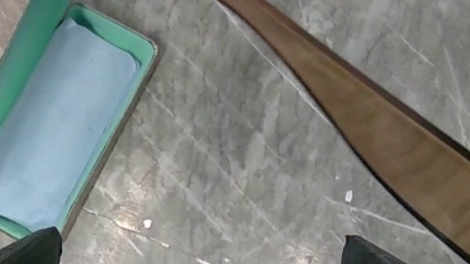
The estimated width of the light blue cloth is 2.4 inches.
Measured along its longest side, the light blue cloth is about 5.4 inches.
The camera sees the light blue cloth at a depth of 13.2 inches.
